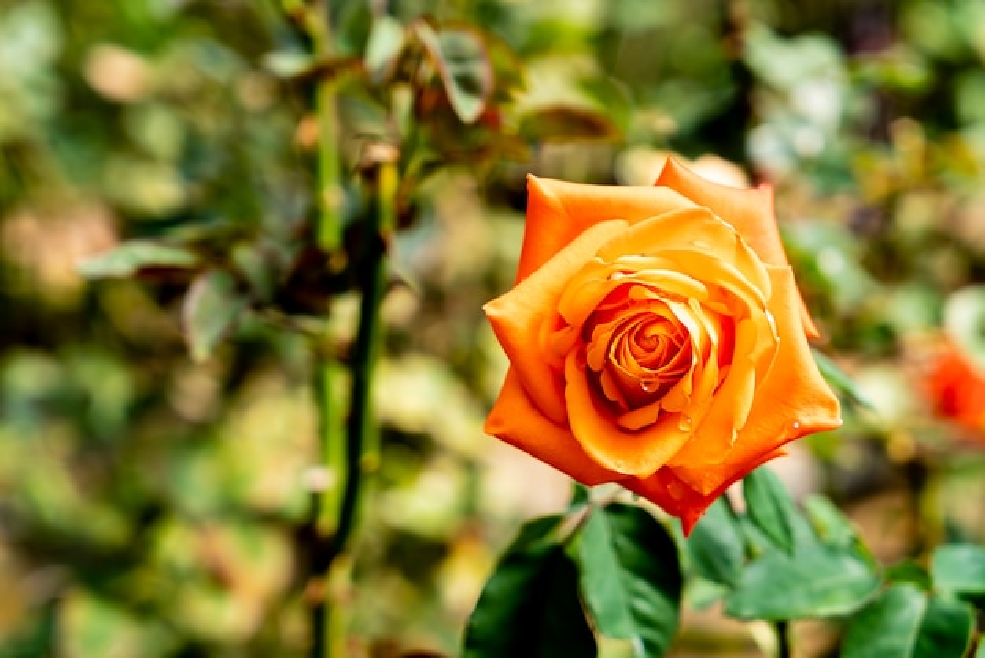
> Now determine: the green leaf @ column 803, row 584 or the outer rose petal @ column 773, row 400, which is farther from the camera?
the green leaf
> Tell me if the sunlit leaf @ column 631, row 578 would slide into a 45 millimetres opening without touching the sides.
yes
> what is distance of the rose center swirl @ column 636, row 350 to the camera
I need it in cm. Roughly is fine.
roughly 38 centimetres
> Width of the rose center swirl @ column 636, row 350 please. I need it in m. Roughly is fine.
roughly 0.03 metres
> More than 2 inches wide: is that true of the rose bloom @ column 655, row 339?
yes
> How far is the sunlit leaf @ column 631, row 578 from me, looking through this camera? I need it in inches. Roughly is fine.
roughly 16 inches
